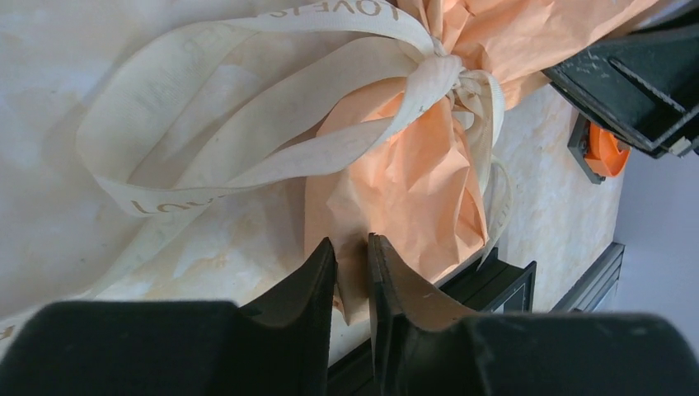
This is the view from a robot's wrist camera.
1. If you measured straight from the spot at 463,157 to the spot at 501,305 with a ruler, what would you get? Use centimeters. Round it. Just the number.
17
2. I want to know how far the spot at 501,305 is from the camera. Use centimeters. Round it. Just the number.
29
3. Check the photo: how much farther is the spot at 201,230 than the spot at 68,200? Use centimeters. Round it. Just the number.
3
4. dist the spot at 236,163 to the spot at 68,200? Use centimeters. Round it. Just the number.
6
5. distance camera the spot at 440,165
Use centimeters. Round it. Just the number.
16
